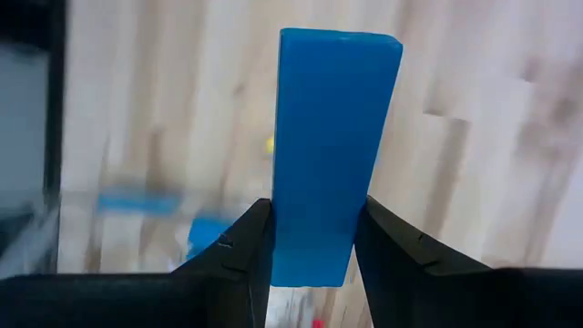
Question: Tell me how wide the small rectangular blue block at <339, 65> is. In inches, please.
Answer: Roughly 1.1 inches

